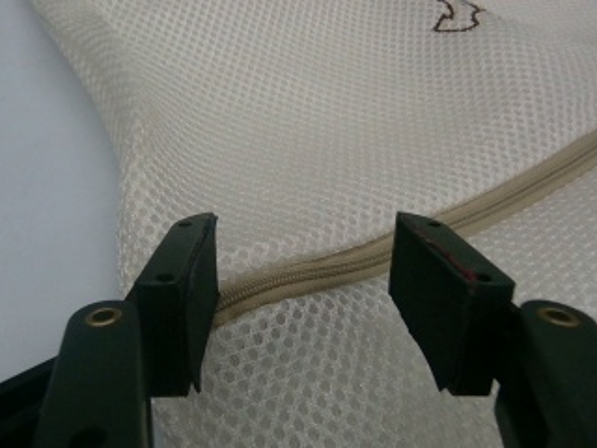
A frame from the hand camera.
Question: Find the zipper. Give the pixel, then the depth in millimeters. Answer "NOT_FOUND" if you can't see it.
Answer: (370,258), 117 mm

